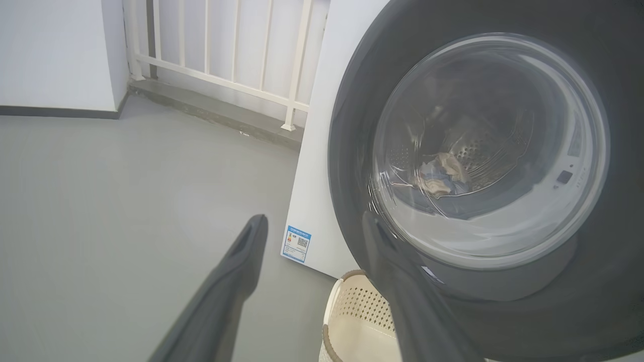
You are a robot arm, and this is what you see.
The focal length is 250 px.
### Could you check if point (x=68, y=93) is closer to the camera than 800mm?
no

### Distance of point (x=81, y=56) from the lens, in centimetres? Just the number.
102.0

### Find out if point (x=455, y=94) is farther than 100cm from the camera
no

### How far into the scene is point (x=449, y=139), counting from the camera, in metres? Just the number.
0.488

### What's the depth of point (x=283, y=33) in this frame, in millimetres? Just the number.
1072

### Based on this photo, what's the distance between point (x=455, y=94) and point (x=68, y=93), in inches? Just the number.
61.1

